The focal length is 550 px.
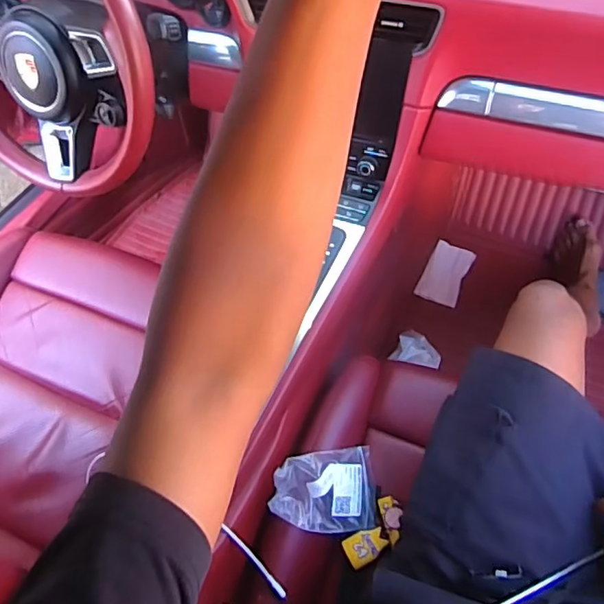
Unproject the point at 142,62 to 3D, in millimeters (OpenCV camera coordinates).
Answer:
(-173, -260, 594)

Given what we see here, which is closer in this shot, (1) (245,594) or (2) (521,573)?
(2) (521,573)

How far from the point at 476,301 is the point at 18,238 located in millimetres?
862

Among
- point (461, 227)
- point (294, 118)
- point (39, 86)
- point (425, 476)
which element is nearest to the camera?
point (294, 118)

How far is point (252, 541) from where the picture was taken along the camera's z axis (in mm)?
633

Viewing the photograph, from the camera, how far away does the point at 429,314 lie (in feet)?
3.50

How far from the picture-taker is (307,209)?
0.792 feet

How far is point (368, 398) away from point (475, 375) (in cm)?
17.0

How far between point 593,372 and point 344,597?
638 millimetres

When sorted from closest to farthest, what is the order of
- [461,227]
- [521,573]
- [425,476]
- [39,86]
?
[521,573], [425,476], [39,86], [461,227]

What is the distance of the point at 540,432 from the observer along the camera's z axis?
1.865 feet

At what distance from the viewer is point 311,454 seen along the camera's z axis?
0.65m

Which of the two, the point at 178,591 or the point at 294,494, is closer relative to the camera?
the point at 178,591

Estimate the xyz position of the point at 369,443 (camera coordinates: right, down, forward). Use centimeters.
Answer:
(8.9, 18.7, 72.3)

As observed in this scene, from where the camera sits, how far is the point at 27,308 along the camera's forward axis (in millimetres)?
901

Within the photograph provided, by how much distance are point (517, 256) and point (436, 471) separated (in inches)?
26.57

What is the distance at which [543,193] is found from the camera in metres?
1.11

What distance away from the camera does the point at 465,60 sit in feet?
2.02

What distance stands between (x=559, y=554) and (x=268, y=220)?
0.49 m

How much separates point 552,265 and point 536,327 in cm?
55.5

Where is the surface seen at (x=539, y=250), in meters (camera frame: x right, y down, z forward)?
(0.489, -0.107, 1.130)

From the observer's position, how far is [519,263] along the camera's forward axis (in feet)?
3.67

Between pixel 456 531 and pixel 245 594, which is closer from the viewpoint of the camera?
pixel 456 531
